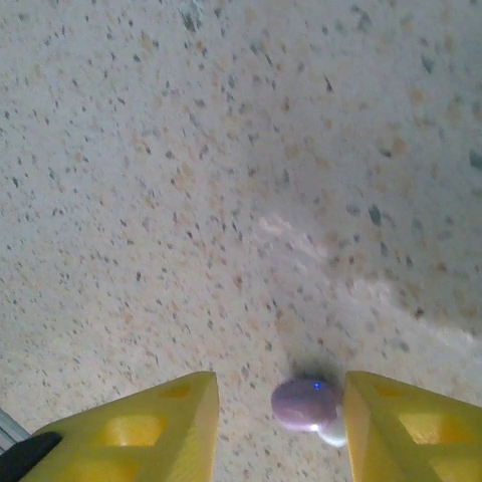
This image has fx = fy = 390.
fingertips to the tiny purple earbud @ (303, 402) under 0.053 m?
yes
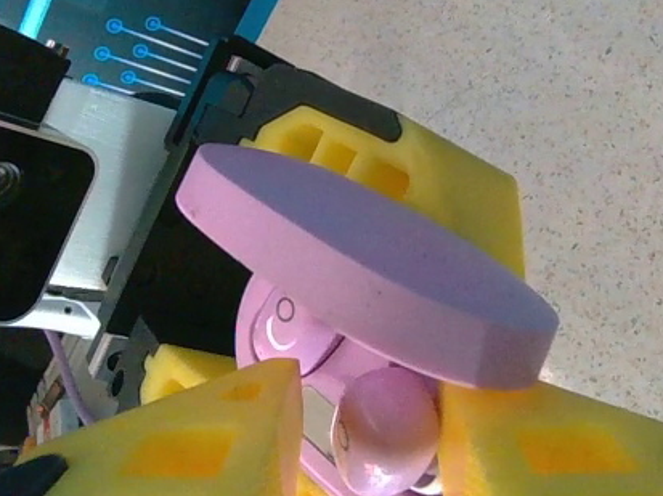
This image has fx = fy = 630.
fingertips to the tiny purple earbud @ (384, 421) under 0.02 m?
yes
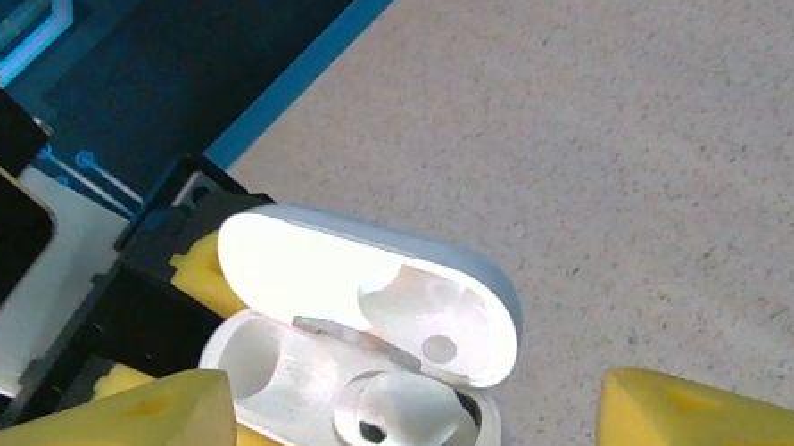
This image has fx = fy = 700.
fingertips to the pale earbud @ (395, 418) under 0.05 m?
yes
